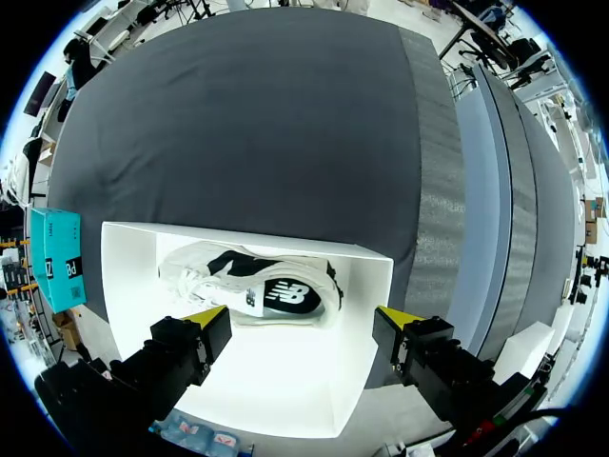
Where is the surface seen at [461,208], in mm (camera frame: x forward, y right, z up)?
(321, 331, 53)

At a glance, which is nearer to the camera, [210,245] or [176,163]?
[210,245]

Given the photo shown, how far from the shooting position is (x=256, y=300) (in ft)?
0.760

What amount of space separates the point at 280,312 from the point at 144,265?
266mm

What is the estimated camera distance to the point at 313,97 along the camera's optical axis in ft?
1.016

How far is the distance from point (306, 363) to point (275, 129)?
42.6 centimetres

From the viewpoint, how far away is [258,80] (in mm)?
307

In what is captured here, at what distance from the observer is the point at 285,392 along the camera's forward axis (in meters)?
0.304

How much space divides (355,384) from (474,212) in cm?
41.0

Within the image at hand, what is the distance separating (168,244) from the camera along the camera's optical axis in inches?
12.42

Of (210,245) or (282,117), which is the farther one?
(282,117)

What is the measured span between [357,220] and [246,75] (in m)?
0.364

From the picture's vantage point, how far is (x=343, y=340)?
0.997 feet

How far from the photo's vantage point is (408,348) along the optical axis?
0.065m

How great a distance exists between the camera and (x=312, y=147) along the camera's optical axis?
0.314m

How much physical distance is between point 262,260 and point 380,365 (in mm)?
324

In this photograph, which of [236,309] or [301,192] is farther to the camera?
[301,192]

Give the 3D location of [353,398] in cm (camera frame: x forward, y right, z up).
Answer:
(19.2, 6.6, -21.6)

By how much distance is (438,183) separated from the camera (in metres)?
0.317

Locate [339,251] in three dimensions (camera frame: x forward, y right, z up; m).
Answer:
(0.199, 0.036, -0.018)

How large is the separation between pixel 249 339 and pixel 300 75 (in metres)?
0.513
